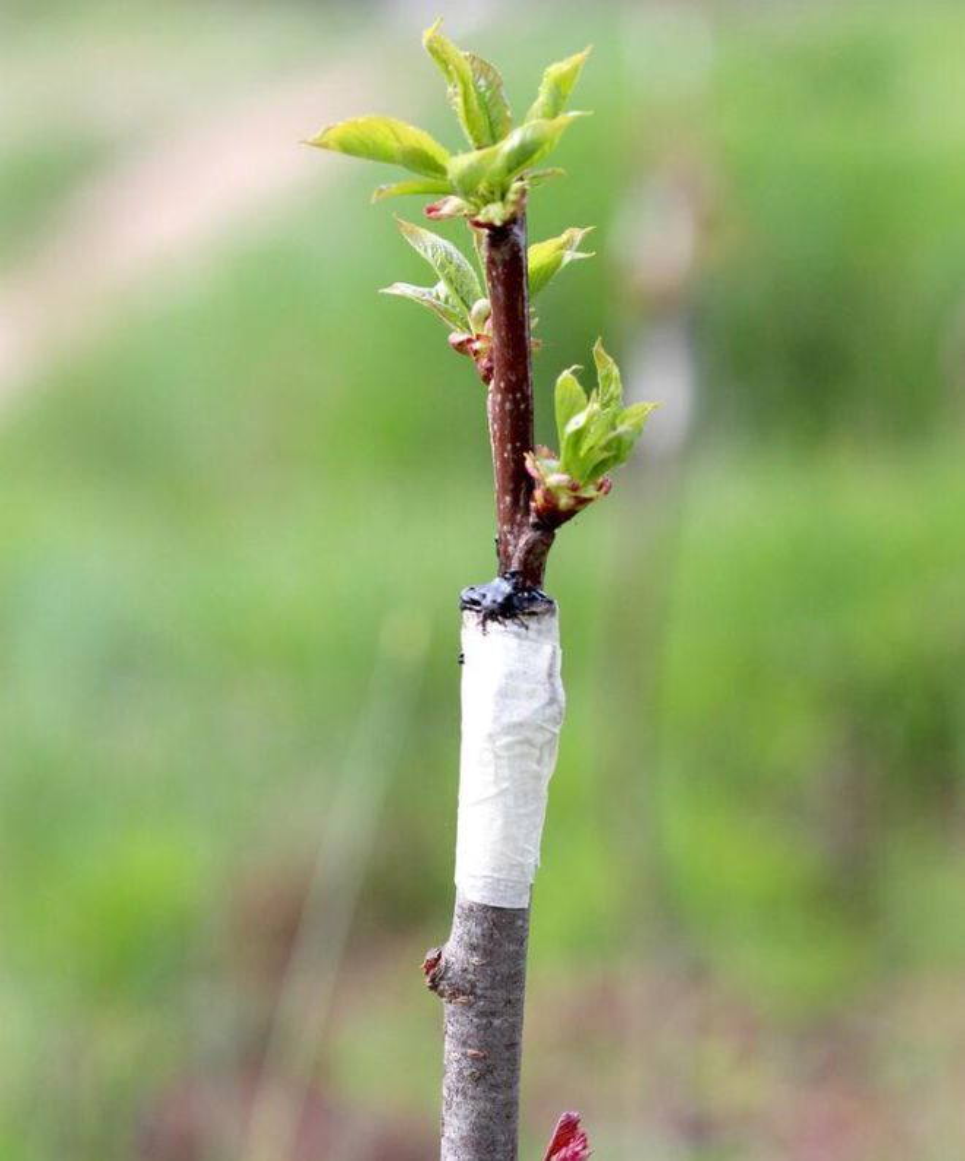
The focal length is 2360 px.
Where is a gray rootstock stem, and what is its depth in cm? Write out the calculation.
Position in the image: (480, 1030)
Edges: (480, 1158), (483, 904)
Size in the image = sqrt((483 - 480)**2 + (1158 - 904)**2) = 254 px
Physical size ~ 4.4 cm
Depth = focal length * physical size / size in the image = 2360 * 4.4 / 254 = 40.9 cm
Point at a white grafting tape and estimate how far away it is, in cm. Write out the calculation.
Position in the image: (506, 753)
Edges: (494, 905), (515, 622)
Size in the image = sqrt((515 - 494)**2 + (905 - 622)**2) = 284 px
Physical size ~ 4.8 cm
Depth = focal length * physical size / size in the image = 2360 * 4.8 / 284 = 39.9 cm
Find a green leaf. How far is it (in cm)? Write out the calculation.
Position in the image: (386, 144)
Edges: (322, 130), (448, 157)
Size in the image = sqrt((448 - 322)**2 + (157 - 130)**2) = 129 px
Physical size ~ 2.1 cm
Depth = focal length * physical size / size in the image = 2360 * 2.1 / 129 = 38.4 cm
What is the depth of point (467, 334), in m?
0.421
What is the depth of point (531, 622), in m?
0.397
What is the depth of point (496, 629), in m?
0.397
